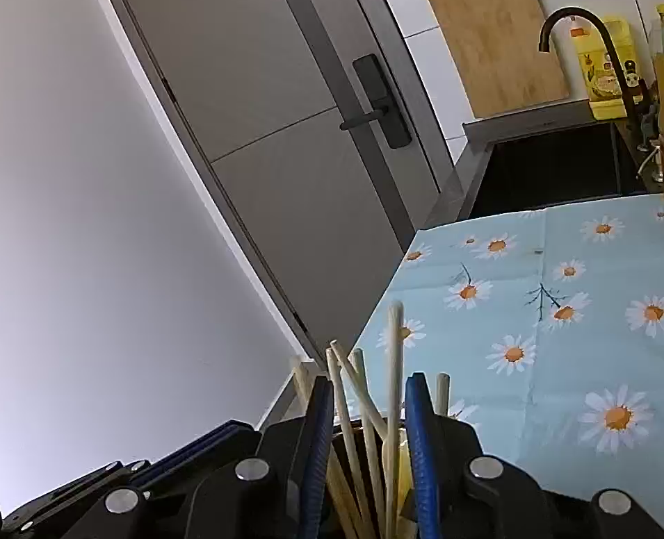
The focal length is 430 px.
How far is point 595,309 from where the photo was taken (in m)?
0.382

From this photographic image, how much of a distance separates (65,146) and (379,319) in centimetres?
124.5

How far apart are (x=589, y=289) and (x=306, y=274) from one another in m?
1.322

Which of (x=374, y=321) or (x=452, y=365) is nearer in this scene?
(x=452, y=365)

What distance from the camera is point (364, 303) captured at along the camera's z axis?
163.5 cm

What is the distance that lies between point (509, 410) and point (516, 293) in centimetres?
17.1

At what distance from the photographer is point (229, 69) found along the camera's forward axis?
127.3 cm

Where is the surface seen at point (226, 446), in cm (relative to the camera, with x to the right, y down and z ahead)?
(-3.8, 6.2, 13.9)

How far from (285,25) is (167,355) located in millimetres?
1169

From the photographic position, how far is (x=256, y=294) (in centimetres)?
183.6

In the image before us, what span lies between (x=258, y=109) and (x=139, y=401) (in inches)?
41.85

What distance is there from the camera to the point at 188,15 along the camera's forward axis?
1196 mm

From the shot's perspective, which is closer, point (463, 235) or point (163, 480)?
point (163, 480)

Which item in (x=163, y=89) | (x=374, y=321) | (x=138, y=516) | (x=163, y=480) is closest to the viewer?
(x=138, y=516)

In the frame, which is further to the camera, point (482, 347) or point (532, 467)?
point (482, 347)

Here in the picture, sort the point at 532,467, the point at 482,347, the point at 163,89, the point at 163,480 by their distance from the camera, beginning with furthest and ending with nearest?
1. the point at 163,89
2. the point at 482,347
3. the point at 532,467
4. the point at 163,480

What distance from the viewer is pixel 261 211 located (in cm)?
157.7

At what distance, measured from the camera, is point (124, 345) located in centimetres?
131.5

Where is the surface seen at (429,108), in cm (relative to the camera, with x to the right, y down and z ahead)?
(25.6, -43.6, 107.3)

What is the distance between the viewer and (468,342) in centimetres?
43.6

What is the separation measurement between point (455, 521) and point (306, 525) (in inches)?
1.08

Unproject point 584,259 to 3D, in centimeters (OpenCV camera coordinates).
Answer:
(30.6, -1.5, 45.6)

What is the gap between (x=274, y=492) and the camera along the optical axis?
7.5cm
